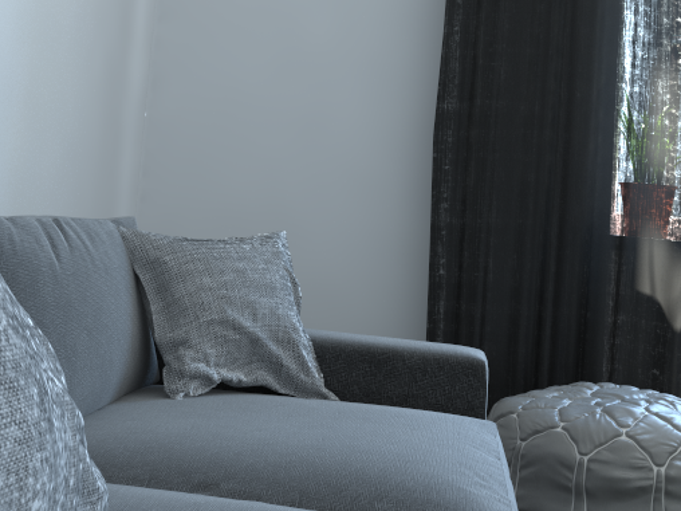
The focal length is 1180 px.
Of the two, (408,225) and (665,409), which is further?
(408,225)

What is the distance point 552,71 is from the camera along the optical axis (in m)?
3.75

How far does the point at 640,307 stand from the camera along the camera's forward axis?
3.77 meters

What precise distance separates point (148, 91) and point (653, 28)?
5.46 ft

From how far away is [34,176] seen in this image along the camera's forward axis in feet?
9.80

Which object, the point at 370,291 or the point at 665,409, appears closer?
the point at 665,409

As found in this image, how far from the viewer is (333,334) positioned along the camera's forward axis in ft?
9.09

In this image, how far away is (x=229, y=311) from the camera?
2.48m

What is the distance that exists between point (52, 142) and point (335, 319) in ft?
4.12

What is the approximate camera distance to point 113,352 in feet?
7.37

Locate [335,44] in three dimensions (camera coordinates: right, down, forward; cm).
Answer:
(-1, -70, 395)

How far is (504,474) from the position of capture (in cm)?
216

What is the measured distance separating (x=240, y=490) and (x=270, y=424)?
0.38 m

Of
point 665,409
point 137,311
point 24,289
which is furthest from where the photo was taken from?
point 665,409

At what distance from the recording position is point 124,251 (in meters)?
2.46

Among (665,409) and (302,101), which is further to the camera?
(302,101)

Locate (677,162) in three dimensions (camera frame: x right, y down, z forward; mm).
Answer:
(1017, -288, 3711)

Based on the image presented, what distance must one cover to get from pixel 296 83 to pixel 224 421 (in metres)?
2.01

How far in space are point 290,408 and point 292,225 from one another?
168 cm

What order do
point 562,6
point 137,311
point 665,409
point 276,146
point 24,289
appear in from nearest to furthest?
1. point 24,289
2. point 137,311
3. point 665,409
4. point 562,6
5. point 276,146

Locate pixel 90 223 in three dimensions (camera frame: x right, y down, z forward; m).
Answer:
(-0.50, -0.06, 2.35)

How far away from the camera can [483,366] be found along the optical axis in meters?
2.67

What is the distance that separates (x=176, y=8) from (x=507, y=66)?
1.14 m
